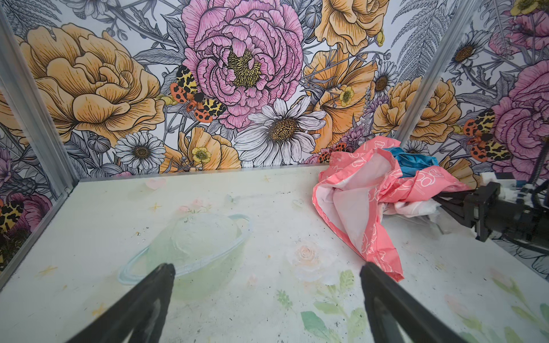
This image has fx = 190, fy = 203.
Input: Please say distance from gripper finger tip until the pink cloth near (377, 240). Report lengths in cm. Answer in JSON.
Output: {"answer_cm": 43.6}
